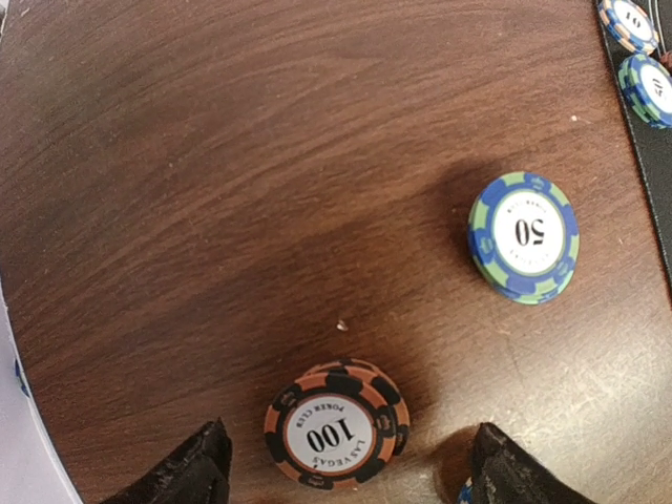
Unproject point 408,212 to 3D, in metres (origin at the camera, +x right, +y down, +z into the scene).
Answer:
(0.022, -0.017, 0.119)

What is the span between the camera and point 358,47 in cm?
12.4

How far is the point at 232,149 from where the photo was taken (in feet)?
0.396

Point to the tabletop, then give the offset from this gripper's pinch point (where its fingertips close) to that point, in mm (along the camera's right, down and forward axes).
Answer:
[209, 189], offset (-50, -79, 27)

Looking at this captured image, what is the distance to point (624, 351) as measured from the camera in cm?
11.5

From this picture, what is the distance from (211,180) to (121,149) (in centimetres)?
4.7

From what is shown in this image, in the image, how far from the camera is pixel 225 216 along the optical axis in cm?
11.9

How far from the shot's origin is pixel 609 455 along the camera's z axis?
112mm

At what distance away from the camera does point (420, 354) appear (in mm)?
116

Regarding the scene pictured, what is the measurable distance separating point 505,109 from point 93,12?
21.8cm

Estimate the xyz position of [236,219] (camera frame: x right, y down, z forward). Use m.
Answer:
(-0.038, -0.015, 0.119)

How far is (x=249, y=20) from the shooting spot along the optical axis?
0.125 metres

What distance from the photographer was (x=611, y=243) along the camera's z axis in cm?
11.8

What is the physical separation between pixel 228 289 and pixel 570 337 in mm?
129

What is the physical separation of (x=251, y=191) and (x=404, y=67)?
76 millimetres
